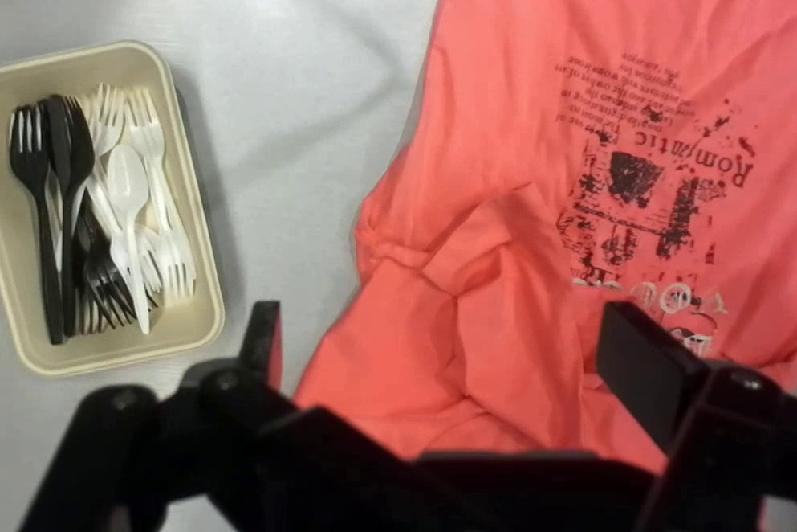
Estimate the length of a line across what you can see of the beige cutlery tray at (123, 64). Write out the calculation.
Real span ~ 22.6 cm
Opposite edges: (51, 55), (128, 363)
Span in the image = sqrt((128 - 51)**2 + (363 - 55)**2) = 317 px
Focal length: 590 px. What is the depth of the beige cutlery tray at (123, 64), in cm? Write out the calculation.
Distance from the camera = focal length * real span / span in the image = 590 * 22.6 / 317 = 42.1 cm
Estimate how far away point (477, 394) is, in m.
0.470
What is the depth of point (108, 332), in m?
0.468
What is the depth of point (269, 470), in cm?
9.5
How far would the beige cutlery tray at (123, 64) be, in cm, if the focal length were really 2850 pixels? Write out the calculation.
Distance from the camera = focal length * real span / span in the image = 2850 * 22.6 / 317 = 203.2 cm
